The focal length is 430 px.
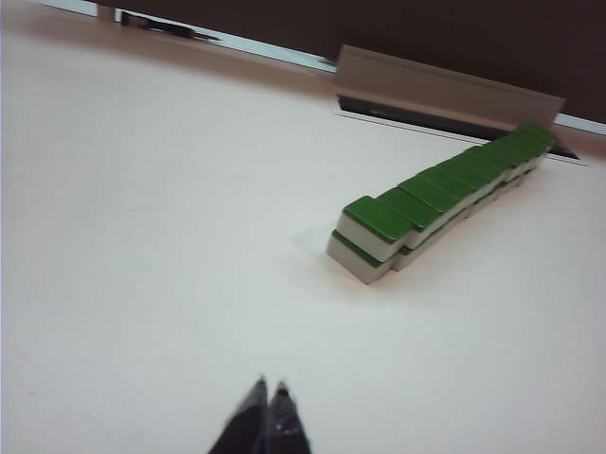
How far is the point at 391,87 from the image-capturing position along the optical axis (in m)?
0.638

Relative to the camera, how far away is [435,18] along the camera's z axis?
608mm

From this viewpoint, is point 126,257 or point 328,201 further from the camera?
point 328,201

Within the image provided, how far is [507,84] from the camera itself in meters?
0.658

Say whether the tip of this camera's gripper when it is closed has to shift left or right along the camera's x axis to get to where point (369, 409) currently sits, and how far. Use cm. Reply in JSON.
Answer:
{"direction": "right", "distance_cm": 4.1}

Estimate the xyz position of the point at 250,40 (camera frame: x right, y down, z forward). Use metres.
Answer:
(-0.086, -0.268, 0.615)

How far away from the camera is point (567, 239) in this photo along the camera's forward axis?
44.1cm

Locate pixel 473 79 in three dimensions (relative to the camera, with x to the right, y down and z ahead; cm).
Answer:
(24.4, -22.2, 64.7)

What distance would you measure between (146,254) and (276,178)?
150mm

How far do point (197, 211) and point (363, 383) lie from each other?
6.89 inches

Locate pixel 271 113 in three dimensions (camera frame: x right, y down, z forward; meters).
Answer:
(-0.046, -0.134, 0.499)

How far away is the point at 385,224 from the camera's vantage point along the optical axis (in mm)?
299

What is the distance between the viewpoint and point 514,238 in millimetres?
417

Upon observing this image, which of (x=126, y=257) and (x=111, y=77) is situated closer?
(x=126, y=257)

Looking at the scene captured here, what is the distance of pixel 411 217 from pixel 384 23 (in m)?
0.407

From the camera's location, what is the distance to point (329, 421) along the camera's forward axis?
22.3 cm

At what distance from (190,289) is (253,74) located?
0.397m

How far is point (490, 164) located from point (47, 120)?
0.409 meters

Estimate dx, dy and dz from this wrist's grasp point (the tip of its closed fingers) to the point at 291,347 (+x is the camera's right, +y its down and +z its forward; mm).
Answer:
(-2, 32, 158)

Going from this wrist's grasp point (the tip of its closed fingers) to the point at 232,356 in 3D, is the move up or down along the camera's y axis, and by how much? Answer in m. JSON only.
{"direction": "down", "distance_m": 0.033}

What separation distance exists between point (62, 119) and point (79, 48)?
174 millimetres

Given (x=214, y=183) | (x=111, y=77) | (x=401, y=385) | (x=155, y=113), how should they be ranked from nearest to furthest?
(x=401, y=385) → (x=214, y=183) → (x=155, y=113) → (x=111, y=77)

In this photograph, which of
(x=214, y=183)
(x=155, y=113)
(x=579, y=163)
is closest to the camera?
(x=214, y=183)

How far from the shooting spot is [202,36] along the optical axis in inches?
24.76

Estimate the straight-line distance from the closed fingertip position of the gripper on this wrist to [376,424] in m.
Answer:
0.156

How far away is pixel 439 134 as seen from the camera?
1.902 feet

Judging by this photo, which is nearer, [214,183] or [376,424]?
[376,424]
